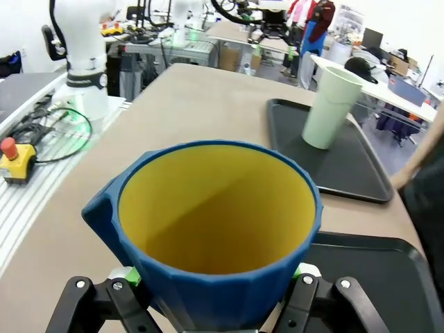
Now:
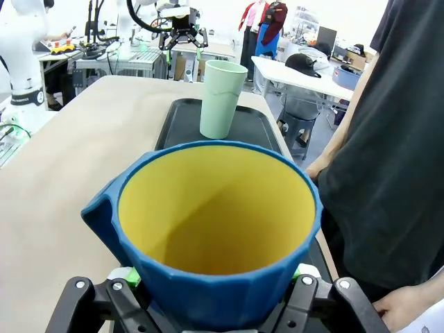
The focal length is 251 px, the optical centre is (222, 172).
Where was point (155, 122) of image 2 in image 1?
[254, 123]
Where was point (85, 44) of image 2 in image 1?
[134, 28]
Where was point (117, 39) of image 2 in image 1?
[171, 25]
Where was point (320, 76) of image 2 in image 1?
[377, 82]
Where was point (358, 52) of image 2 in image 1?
[401, 57]
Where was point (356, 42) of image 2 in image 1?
[400, 47]
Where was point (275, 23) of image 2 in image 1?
[322, 21]
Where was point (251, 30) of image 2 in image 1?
[297, 26]
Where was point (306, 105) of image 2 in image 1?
[358, 108]
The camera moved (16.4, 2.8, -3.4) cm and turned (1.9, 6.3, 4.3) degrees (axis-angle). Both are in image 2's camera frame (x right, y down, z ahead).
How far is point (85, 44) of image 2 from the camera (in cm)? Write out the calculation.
Same point in image 1: (134, 28)
Lens distortion: too large to triangulate
Depth ≈ 168.3 cm
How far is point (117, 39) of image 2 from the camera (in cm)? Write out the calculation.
Same point in image 1: (171, 25)
Lens distortion: too large to triangulate
Depth ≈ 150.5 cm
